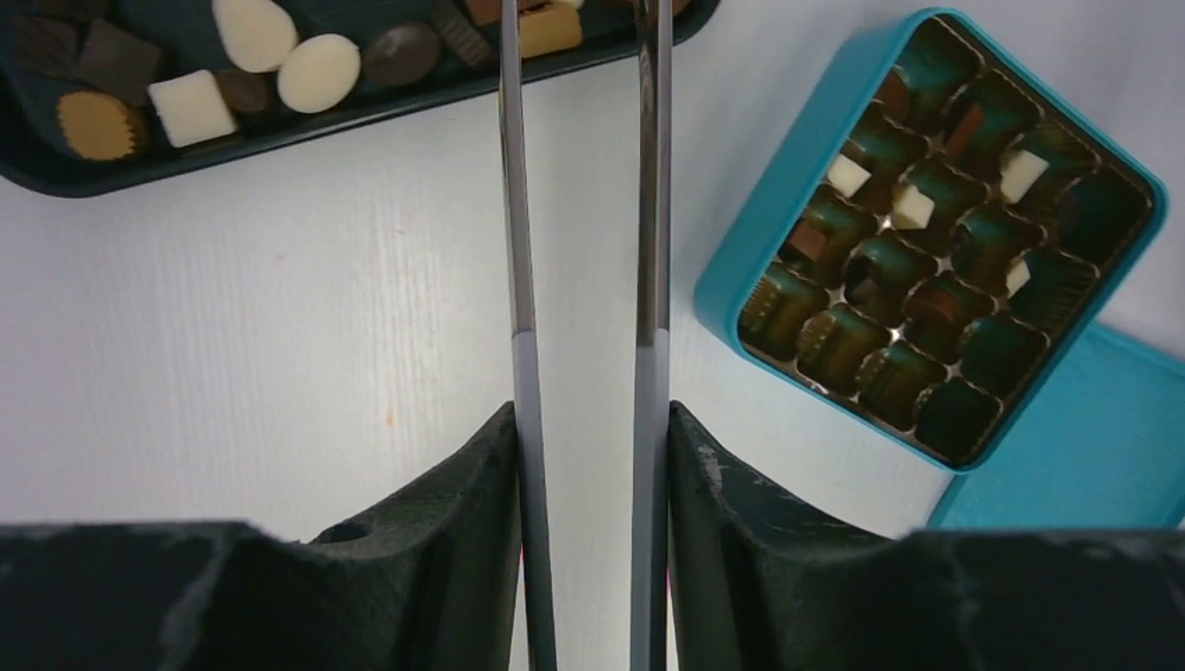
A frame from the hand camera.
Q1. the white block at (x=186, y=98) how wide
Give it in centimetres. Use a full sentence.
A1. The white block at (x=186, y=98) has a width of 2.7cm.

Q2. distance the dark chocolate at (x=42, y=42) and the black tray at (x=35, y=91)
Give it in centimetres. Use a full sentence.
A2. Taking depth into account, the dark chocolate at (x=42, y=42) and the black tray at (x=35, y=91) are 2.9cm apart.

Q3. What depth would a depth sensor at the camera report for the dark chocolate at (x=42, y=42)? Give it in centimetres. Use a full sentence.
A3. The dark chocolate at (x=42, y=42) has a depth from the camera of 25.2cm.

